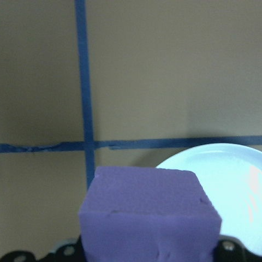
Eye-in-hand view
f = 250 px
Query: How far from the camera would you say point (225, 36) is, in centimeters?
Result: Somewhere near 25.5 cm.
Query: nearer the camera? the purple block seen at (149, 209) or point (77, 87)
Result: The purple block seen at (149, 209).
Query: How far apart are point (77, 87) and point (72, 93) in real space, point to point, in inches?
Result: It's about 0.3 in.
